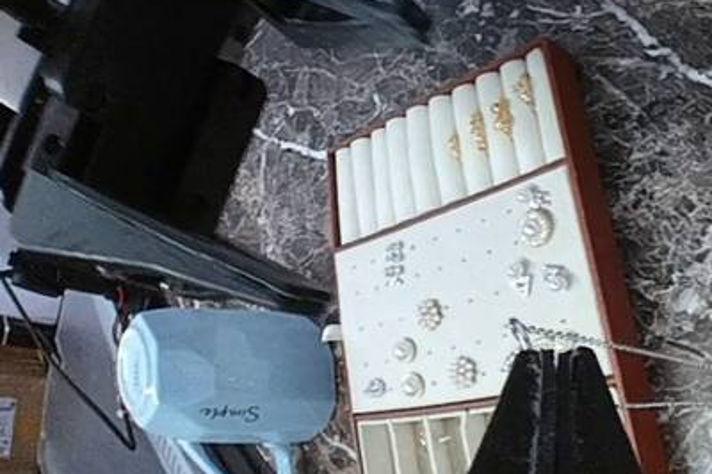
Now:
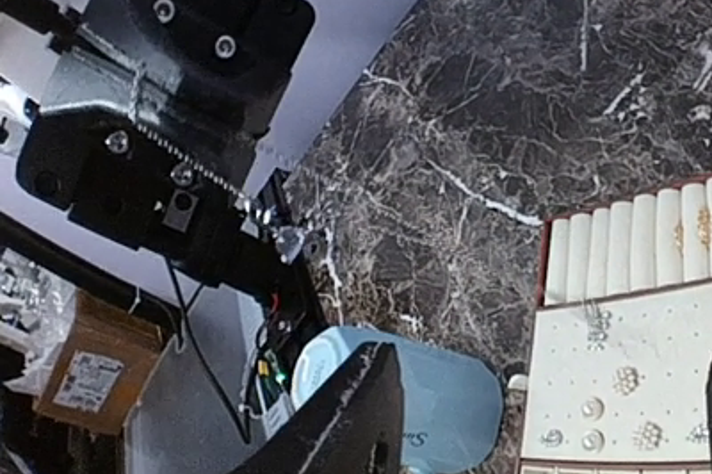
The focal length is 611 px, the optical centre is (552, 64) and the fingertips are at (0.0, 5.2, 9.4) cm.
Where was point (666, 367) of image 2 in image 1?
[466, 293]
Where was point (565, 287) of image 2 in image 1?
[357, 222]
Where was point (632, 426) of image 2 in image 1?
[446, 363]
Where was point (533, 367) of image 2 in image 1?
[342, 315]
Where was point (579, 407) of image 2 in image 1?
[392, 350]
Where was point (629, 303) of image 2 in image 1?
[418, 229]
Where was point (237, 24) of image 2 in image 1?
out of view
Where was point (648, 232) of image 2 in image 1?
[425, 147]
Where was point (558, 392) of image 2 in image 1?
[370, 338]
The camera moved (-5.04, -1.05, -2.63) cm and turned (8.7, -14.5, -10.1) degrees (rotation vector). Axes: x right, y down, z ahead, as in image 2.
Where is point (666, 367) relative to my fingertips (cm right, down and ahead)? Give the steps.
Same point in image 1: (466, 293)
Lens distortion: too large to triangulate
Depth ≈ 26.6 cm
Right of the camera ≈ 5.5 cm
Down from the camera ≈ 14.6 cm
Offset = (right, down, depth) - fingertips = (5.5, 14.6, 26.6) - (0.0, 5.2, 9.4) = (5.5, 9.4, 17.2) cm
Between the fingers? no
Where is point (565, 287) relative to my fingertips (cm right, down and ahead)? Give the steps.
Same point in image 1: (357, 222)
Lens distortion: too large to triangulate
Depth ≈ 33.7 cm
Right of the camera ≈ 0.7 cm
Down from the camera ≈ 12.9 cm
Offset = (right, down, depth) - fingertips = (0.7, 12.9, 33.7) - (0.0, 5.2, 9.4) = (0.7, 7.7, 24.3) cm
Between the fingers? no
